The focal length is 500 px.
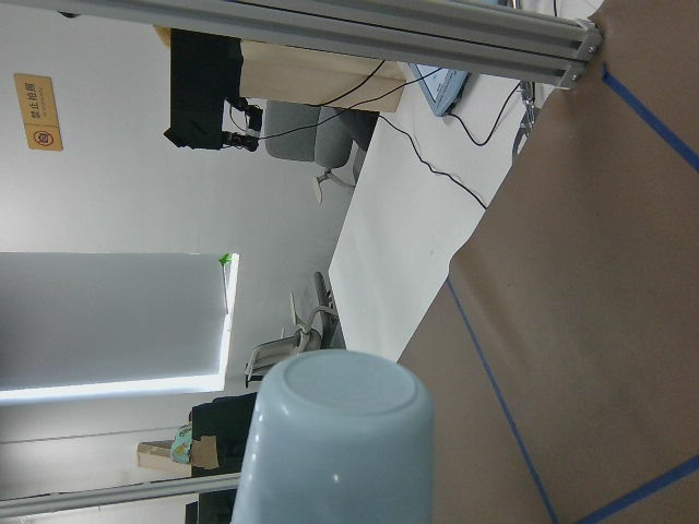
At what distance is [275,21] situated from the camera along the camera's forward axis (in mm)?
442

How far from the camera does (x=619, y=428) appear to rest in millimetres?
517

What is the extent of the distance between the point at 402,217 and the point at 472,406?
0.583 m

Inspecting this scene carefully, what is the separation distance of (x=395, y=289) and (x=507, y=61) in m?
0.820

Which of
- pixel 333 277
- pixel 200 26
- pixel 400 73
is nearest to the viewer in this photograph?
pixel 200 26

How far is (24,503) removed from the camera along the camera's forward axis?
1.128m

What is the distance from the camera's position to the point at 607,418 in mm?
533

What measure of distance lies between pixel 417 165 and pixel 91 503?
109.7 centimetres

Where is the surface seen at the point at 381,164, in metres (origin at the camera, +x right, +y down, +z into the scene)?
(0.084, -0.263, 1.378)

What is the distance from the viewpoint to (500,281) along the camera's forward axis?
705 mm

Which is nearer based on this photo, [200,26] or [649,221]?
[200,26]

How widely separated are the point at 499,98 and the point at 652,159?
1.435 ft

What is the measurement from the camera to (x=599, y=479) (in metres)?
0.542

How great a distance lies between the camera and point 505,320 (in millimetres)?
698

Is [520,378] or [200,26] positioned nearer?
[200,26]

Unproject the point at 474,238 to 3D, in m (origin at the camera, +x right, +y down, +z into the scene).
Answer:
(0.187, -0.033, 0.763)

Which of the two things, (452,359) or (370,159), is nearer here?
(452,359)

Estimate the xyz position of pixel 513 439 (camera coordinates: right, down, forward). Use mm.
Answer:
(220, 242, 680)

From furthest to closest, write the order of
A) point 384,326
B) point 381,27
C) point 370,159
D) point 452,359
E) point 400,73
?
point 370,159, point 384,326, point 400,73, point 452,359, point 381,27

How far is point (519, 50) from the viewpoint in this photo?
1.702ft

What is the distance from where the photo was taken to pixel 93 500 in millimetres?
1176

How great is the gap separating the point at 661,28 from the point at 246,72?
34.49 inches

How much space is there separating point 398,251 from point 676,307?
0.842 meters
